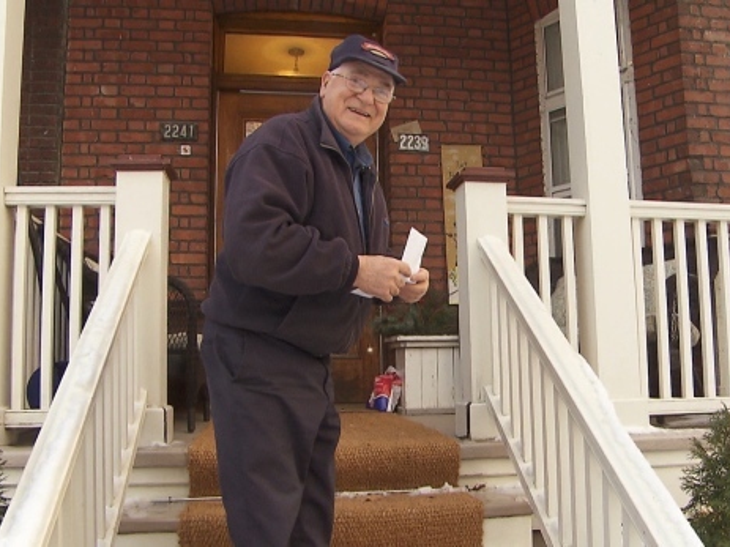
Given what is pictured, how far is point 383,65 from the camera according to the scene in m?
1.98

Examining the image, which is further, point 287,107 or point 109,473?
point 287,107

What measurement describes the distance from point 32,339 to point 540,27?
163 inches

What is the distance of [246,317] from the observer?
1.92m

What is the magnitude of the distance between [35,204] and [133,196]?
0.42m

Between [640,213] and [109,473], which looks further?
[640,213]

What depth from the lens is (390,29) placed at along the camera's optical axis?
232 inches

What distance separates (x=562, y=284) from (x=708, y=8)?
2234 mm

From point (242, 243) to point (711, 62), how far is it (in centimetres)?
450

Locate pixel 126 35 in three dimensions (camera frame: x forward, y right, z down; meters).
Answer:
(5.63, -1.64, -1.64)

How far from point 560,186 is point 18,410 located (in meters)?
3.92

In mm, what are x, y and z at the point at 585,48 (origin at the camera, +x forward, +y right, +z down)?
(3817, 1039, -1061)

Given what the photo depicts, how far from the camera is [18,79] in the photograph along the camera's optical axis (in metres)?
3.64

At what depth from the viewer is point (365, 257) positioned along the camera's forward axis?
1.88 meters

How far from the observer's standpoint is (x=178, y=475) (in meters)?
3.22

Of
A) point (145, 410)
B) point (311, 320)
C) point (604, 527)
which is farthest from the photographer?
point (145, 410)

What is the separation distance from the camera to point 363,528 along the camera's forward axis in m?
2.87

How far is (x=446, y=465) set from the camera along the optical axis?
3.27 m

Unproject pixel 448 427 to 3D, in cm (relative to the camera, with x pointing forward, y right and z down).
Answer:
(390, 40, 74)

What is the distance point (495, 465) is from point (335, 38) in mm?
3836

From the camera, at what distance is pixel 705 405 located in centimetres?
378

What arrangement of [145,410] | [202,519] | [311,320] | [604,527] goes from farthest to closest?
[145,410] → [202,519] → [604,527] → [311,320]

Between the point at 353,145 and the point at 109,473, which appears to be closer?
the point at 353,145
